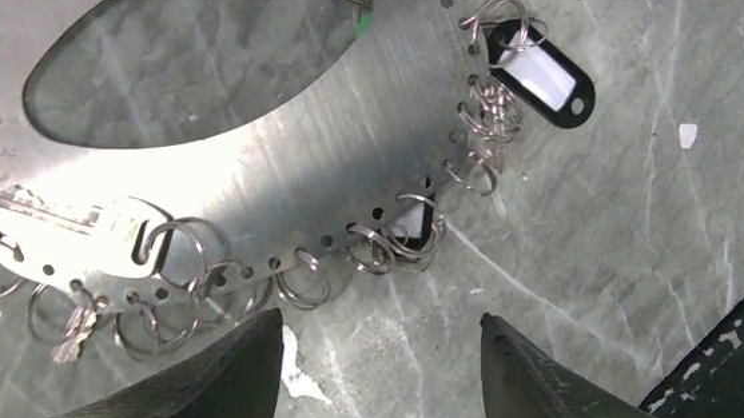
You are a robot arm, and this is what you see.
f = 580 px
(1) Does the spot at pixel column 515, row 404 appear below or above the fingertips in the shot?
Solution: The spot at pixel column 515, row 404 appears below the fingertips in the shot.
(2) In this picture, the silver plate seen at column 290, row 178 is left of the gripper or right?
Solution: Left, I think.
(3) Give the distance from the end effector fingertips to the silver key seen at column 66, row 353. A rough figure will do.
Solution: 12 cm, roughly.
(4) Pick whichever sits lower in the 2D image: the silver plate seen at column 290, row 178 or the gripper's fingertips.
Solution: In the 2D image, the gripper's fingertips appear lower than the silver plate seen at column 290, row 178.
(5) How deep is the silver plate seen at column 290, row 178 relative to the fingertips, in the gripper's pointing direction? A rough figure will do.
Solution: 6 cm.
